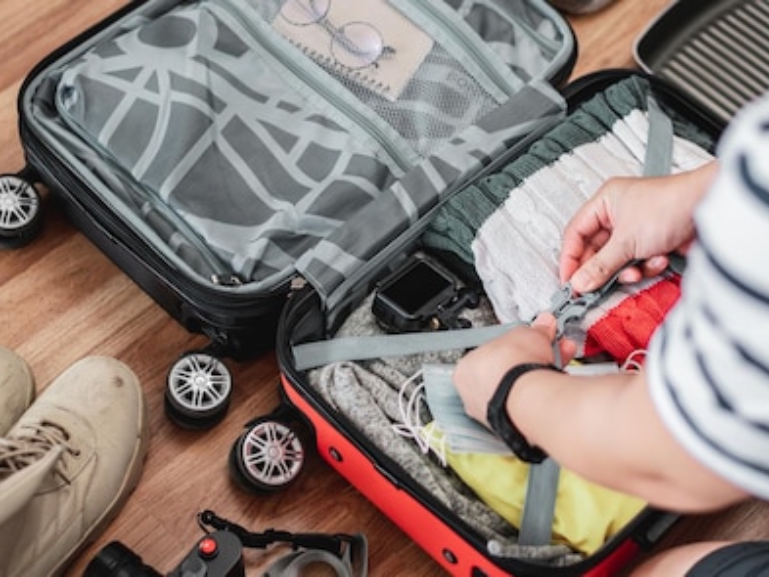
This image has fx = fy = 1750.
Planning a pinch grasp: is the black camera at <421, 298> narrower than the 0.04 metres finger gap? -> No.
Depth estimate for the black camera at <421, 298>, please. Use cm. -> Maybe 180.2 centimetres.
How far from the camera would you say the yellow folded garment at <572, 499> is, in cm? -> Roughly 168.5 centimetres from the viewpoint.
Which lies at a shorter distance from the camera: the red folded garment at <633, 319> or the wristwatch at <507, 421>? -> Looks like the wristwatch.
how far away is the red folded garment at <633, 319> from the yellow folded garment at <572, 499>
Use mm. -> Approximately 198 millimetres.
